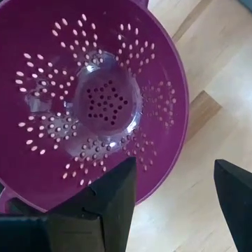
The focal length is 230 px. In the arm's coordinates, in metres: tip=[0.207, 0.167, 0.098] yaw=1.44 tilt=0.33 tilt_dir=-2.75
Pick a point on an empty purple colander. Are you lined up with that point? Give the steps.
Empty purple colander: pixel (77, 105)
Spot straight below the gripper: (185, 143)
Gap right in the picture ≈ -0.093 m
Gap up in the picture ≈ 0.034 m
Picture right, in the arm's axes = (cos(yaw), sin(yaw)) = (cos(1.44), sin(1.44)) = (0.130, 0.991)
Picture up, in the arm's axes = (-sin(yaw), cos(yaw)) = (-0.991, 0.130)
Move = gap right × picture right + gap up × picture up = -0.093 × (0.130, 0.991) + 0.034 × (-0.991, 0.130) = (-0.046, -0.088) m
Target = tip + move = (0.207, 0.167) + (-0.046, -0.088) = (0.161, 0.079) m
Length of the move = √((-0.046)² + (-0.088)²) = 0.099 m
Lined up (within 0.02 m)? 0.099 ≥ 0.02, so no
